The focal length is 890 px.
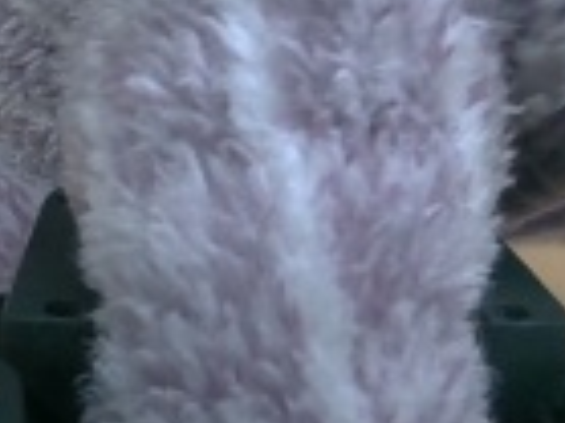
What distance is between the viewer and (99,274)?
0.250 ft

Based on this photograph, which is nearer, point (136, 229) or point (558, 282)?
point (136, 229)

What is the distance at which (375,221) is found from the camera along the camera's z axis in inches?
2.86

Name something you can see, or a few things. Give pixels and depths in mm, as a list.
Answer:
- fluffy lilac striped cloth (294, 140): 72 mm

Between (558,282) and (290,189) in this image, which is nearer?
(290,189)

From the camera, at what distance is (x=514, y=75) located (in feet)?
0.274

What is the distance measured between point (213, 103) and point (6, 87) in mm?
32

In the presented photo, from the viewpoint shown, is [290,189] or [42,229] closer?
[290,189]

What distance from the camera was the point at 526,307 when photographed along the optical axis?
0.269ft

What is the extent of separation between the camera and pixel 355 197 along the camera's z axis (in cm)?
7.2

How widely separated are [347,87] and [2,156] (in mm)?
46

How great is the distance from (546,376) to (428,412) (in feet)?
0.046

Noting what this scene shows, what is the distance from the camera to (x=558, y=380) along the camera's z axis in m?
0.080

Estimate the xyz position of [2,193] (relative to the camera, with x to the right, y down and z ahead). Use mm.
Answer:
(-34, -2, 103)

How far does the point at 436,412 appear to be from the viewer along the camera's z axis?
0.238 ft

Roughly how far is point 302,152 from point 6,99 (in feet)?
0.128

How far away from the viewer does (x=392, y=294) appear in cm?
7.2

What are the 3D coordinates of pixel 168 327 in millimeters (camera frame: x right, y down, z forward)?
(-9, 9, 72)
